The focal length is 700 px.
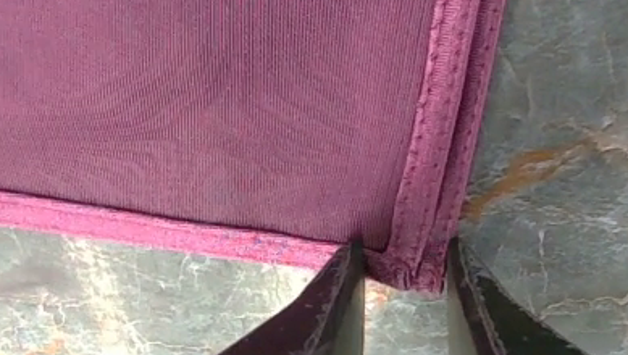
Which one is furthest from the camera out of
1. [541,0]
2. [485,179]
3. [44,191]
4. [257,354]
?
[44,191]

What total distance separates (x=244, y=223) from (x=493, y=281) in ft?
0.20

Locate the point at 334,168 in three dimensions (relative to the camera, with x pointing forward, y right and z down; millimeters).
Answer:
(141, 5, -2)

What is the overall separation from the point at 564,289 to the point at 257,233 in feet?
0.22

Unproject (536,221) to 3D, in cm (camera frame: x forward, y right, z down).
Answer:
(13.9, 4.6, 0.9)

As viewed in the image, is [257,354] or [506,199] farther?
[506,199]

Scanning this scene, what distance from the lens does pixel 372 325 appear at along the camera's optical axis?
165 millimetres

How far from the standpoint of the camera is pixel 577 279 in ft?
0.47

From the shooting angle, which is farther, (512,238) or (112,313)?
(112,313)

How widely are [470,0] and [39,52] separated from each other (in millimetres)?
85

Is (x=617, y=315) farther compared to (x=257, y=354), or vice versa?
(x=617, y=315)

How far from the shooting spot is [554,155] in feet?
0.42

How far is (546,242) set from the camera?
0.14 metres

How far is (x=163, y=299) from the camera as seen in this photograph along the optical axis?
17.6cm

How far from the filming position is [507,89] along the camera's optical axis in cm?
12.5

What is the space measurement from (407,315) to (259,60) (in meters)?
0.07

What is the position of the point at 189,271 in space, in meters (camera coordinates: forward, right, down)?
(0.169, -0.028, 0.022)

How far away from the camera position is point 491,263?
0.484ft

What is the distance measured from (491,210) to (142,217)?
0.08 metres

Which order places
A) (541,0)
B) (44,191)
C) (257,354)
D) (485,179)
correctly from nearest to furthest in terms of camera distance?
(257,354), (541,0), (485,179), (44,191)

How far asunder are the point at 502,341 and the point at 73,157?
0.10 m

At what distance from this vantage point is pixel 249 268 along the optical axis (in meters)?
0.17

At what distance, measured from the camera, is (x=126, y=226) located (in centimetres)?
16.3
